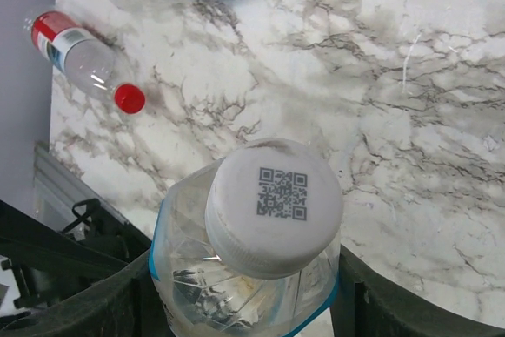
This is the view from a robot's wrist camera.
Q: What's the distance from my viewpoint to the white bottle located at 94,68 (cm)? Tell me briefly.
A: Looking through the camera, the white bottle located at 94,68 is about 44.6 cm away.
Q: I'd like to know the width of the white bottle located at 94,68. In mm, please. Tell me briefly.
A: The white bottle located at 94,68 is roughly 60 mm across.
